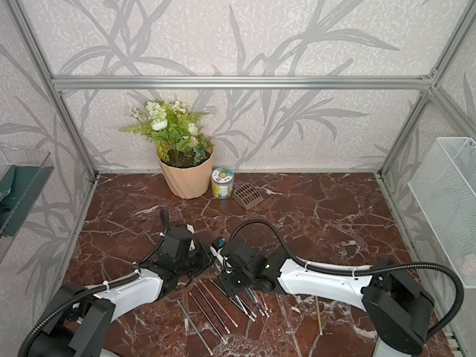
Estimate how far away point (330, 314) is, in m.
0.87
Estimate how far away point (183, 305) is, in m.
0.89
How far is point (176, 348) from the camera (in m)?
0.82
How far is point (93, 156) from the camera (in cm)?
120.7
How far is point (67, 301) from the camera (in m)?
0.45
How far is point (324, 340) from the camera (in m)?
0.83
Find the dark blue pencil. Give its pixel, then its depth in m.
(205, 316), 0.866 m
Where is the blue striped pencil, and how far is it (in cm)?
(217, 317), 86.5 cm
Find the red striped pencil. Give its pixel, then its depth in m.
(218, 304), 0.887 m
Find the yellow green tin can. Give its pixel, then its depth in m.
(222, 179), 1.089 m
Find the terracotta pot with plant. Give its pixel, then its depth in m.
(185, 155), 1.059 m
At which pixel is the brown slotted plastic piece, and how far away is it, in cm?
(247, 196), 112.4 cm
